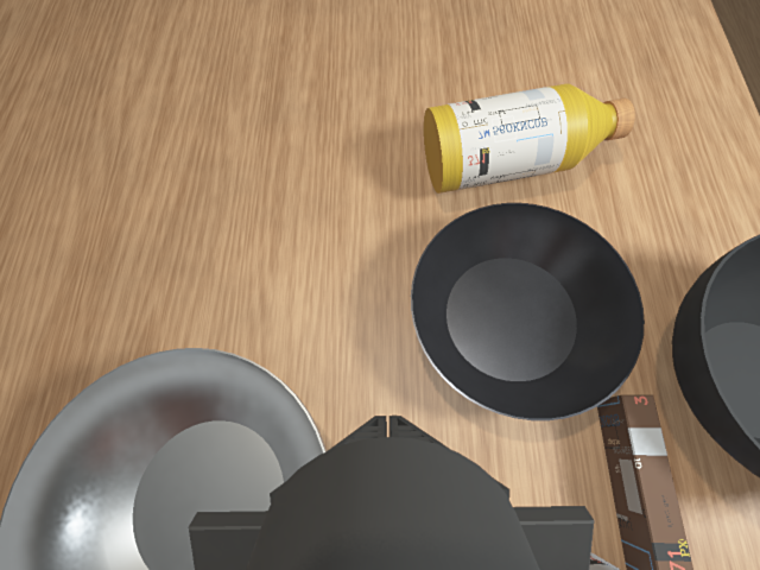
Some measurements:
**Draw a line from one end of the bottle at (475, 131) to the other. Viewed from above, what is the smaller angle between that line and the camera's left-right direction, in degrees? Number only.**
10

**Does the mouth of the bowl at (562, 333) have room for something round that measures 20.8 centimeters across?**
no

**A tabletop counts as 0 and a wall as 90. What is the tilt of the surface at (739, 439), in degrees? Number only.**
87

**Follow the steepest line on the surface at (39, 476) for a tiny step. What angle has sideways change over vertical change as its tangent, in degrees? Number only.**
12

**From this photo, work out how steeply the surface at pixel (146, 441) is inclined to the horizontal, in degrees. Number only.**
31

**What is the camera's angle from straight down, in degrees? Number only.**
21

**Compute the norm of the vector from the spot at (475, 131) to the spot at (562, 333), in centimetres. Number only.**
15.7

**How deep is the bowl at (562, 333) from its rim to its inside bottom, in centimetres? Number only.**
3.6

